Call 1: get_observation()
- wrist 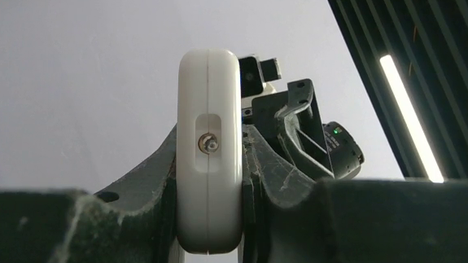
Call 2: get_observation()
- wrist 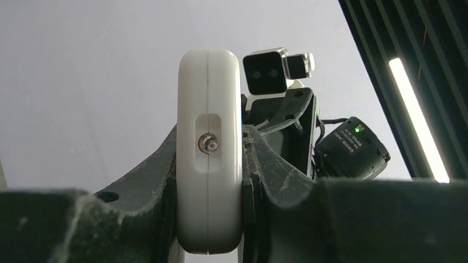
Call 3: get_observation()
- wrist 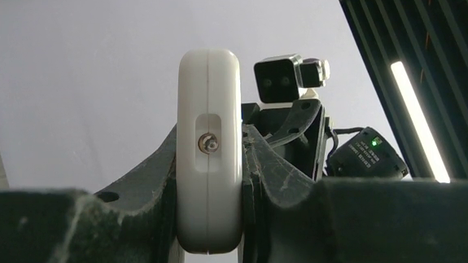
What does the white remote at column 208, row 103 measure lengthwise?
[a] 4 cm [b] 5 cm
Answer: b
